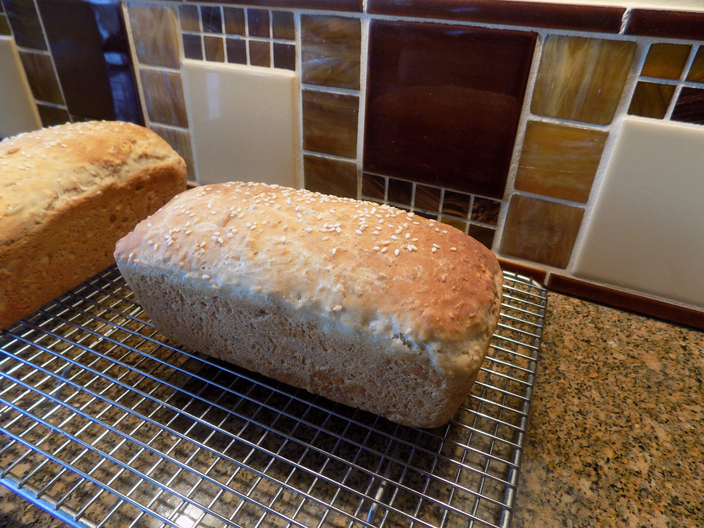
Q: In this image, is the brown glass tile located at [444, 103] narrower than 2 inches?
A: No
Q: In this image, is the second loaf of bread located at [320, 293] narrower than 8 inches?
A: Yes
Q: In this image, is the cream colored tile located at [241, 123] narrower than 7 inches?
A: Yes
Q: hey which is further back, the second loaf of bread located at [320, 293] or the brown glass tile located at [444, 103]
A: The brown glass tile
